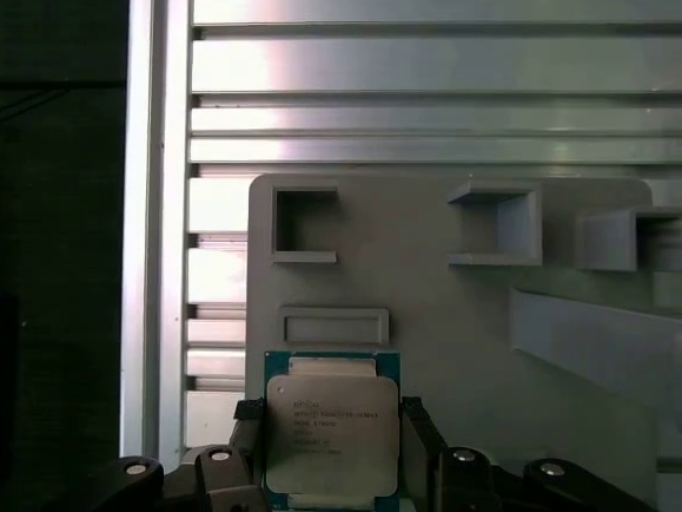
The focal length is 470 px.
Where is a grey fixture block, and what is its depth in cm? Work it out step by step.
Position in the image: (630, 240)
Opposite edges: (629, 209), (629, 270)
Span in pixels = 270 − 209 = 61 px
Physical span ≈ 2.8 cm
Depth = focal length × physical span ÷ span in pixels = 470 × 2.8 ÷ 61 = 21.6 cm
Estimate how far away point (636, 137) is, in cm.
25.7
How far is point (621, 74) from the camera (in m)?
0.259
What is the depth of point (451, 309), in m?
0.250
